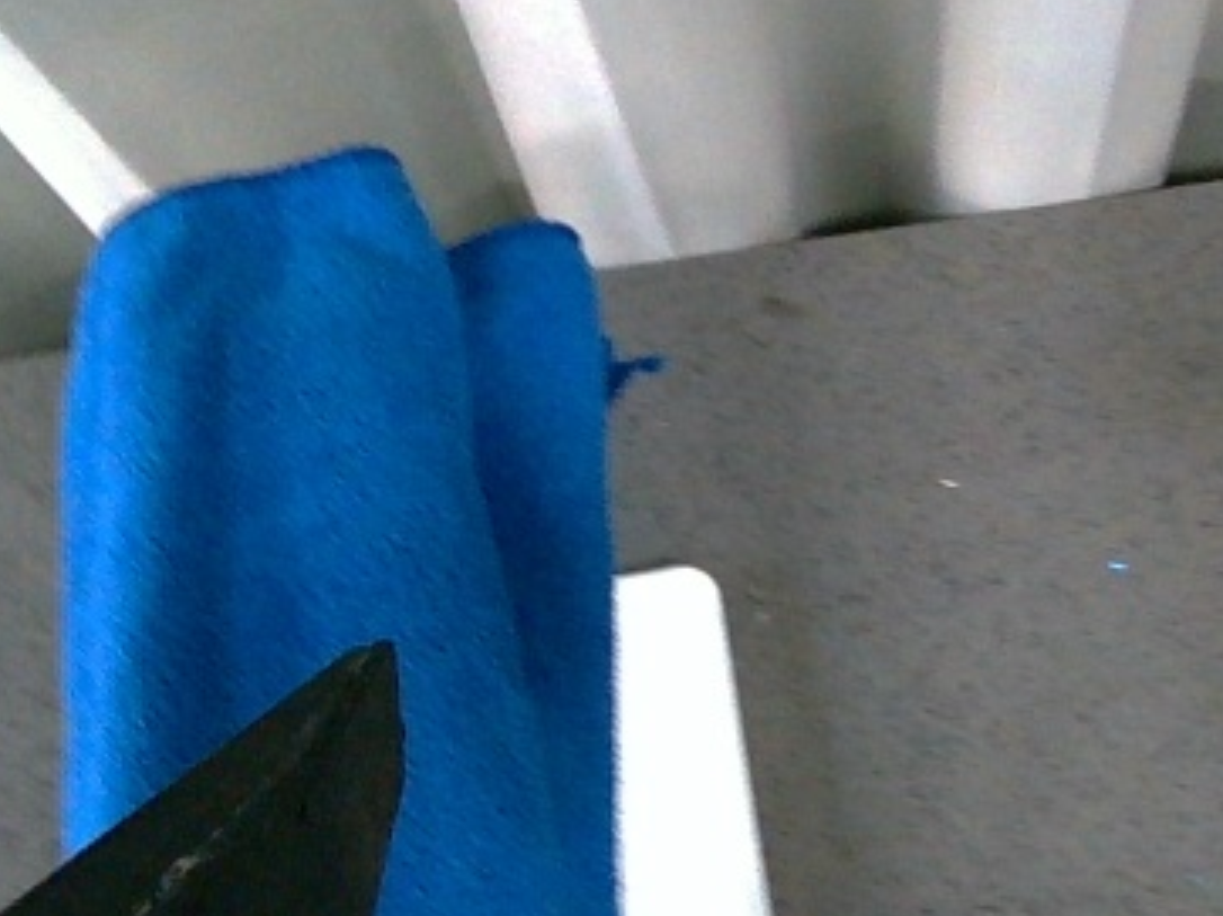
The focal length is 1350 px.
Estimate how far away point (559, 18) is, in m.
0.364
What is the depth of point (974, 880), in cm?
36.8
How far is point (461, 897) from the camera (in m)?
0.230
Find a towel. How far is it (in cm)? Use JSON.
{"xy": [332, 447], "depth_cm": 26.1}
